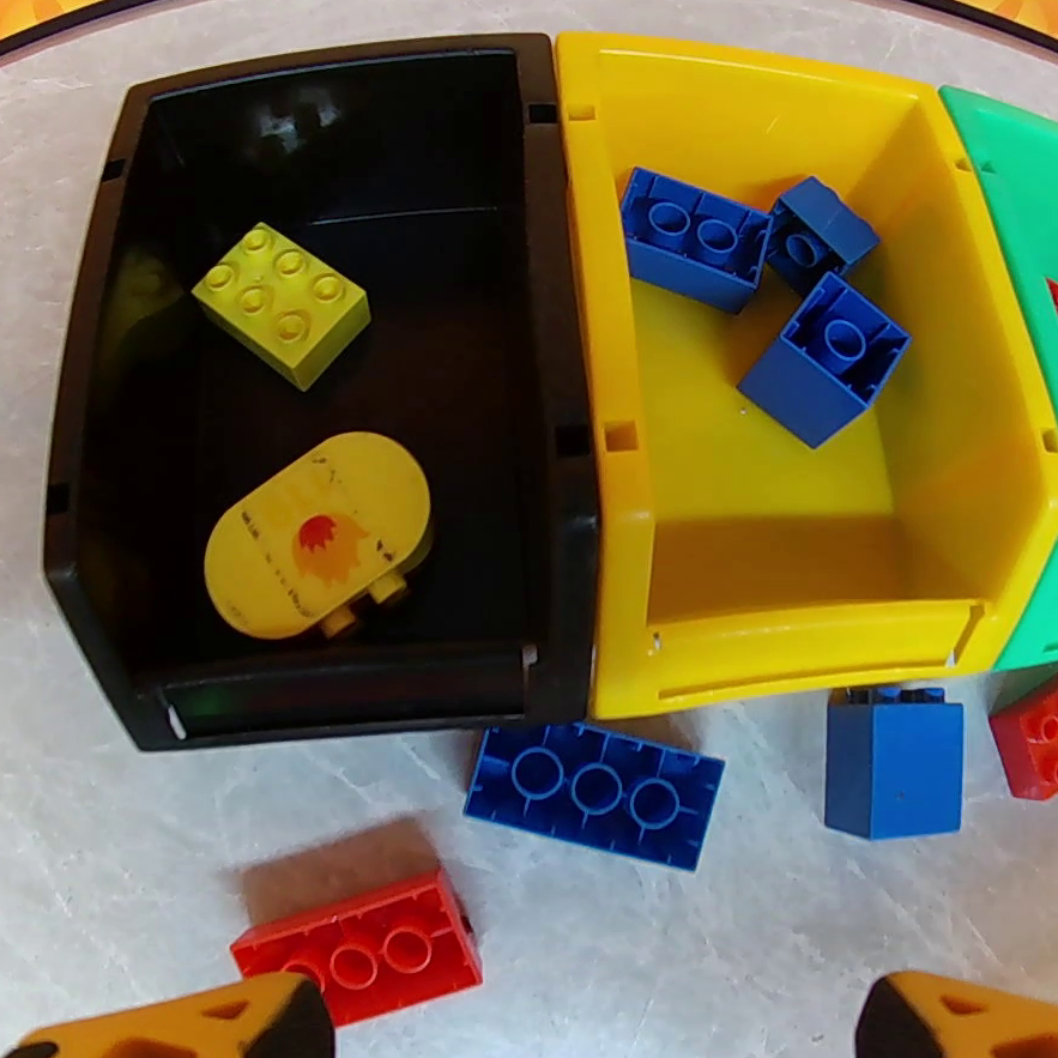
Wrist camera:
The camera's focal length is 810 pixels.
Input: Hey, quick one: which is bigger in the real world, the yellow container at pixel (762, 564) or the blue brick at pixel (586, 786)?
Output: the yellow container
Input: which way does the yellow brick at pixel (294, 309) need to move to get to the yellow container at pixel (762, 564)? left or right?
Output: right
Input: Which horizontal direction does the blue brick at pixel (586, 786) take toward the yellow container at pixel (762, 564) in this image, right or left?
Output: right
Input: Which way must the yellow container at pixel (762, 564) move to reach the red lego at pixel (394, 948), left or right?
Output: left
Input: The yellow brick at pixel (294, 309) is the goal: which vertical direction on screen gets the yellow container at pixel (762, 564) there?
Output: up
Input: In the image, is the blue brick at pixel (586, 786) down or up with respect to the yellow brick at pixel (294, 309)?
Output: down
